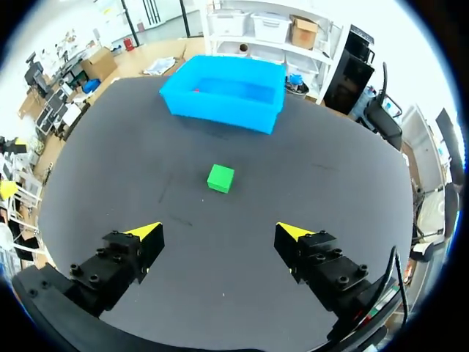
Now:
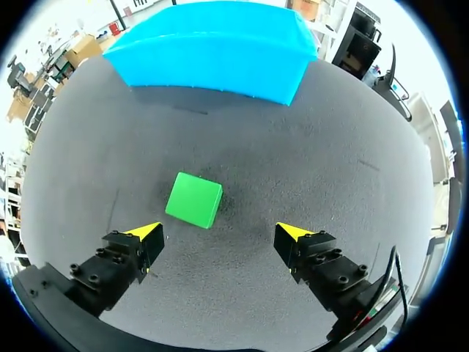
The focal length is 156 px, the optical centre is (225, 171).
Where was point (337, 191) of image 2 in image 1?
[295, 181]
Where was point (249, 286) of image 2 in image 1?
[245, 229]
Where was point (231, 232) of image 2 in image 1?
[236, 197]
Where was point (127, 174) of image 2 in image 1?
[177, 168]
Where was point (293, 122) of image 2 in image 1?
[271, 144]
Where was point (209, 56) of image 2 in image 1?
[227, 107]
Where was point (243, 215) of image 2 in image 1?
[242, 189]
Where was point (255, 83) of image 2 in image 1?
[251, 123]
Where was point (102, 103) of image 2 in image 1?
[150, 122]
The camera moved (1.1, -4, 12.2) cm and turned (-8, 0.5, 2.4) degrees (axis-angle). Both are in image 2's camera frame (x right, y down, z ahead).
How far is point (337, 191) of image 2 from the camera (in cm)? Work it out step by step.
Match in image 1: (295, 181)
Lens distortion: too large to triangulate
Depth ≈ 11.4 cm
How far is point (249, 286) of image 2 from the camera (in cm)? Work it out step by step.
Match in image 1: (245, 229)
Lens distortion: too large to triangulate
Depth ≈ 9.8 cm
